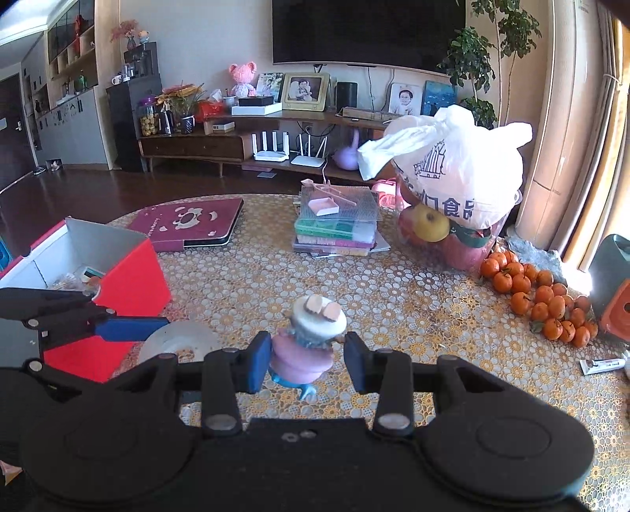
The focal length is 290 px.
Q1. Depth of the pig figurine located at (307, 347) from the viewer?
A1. 13.7 centimeters

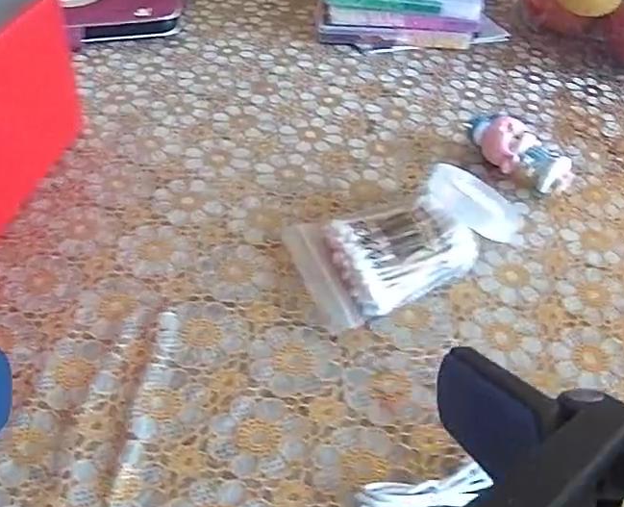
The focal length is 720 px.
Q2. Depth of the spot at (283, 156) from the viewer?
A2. 46.3 centimeters

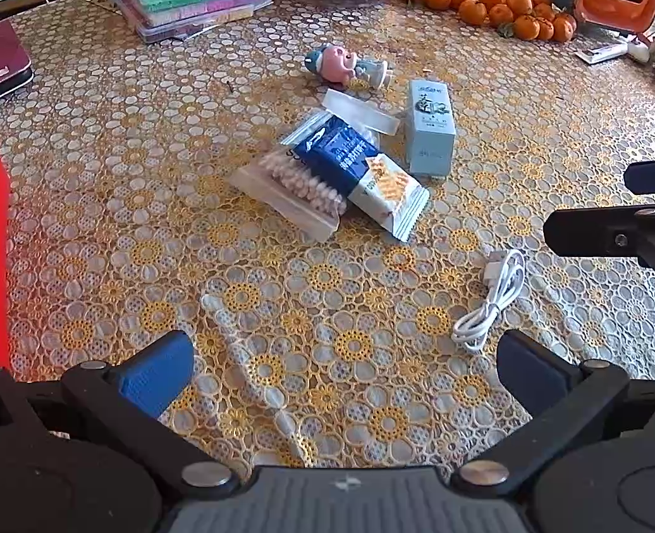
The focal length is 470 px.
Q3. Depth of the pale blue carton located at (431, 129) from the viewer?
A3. 31.4 centimeters

